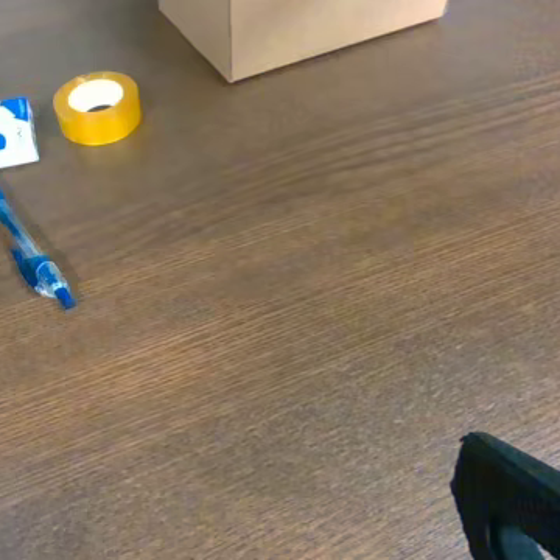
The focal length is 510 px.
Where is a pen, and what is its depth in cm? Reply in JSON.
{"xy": [39, 271], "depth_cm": 25.4}
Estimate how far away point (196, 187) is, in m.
0.297
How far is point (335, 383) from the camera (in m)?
0.222
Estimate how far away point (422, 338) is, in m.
0.234
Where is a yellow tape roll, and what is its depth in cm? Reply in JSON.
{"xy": [98, 109], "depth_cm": 32.1}
